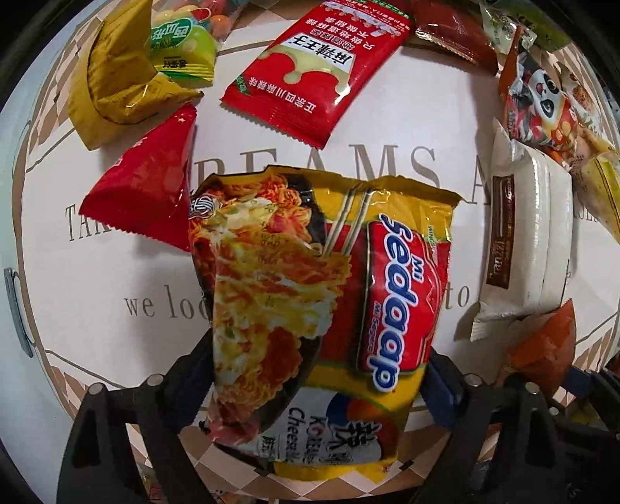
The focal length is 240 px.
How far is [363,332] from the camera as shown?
67 mm

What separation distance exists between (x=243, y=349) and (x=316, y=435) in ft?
0.133

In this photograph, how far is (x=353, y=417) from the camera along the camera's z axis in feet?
0.220

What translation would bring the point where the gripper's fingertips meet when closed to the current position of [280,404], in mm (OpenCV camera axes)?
(-10, 12, -62)

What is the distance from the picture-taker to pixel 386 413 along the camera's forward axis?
0.067 metres

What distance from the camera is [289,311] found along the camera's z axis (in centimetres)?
6.8

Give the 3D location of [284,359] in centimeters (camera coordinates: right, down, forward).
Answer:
(-0.8, 2.9, 6.7)

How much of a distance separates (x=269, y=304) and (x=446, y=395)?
0.214ft

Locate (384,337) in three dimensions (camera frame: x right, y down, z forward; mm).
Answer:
(22, 22, 66)

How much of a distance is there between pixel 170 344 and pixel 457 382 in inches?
5.02

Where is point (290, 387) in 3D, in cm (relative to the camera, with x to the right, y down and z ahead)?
(-0.6, 3.9, 6.8)

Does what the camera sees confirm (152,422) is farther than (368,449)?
No

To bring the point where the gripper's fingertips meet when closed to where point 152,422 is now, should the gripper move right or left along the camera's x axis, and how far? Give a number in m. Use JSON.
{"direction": "left", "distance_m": 0.043}

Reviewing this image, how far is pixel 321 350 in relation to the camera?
6.7cm

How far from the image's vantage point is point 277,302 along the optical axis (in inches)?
2.66

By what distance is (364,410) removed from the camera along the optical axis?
67 millimetres

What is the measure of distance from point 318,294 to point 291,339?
0.62 inches

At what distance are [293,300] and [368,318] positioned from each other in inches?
0.88

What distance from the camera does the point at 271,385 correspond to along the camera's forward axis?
0.222ft

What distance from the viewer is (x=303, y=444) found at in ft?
0.222

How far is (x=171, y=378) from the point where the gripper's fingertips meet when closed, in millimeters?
82

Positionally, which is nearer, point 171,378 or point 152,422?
point 152,422
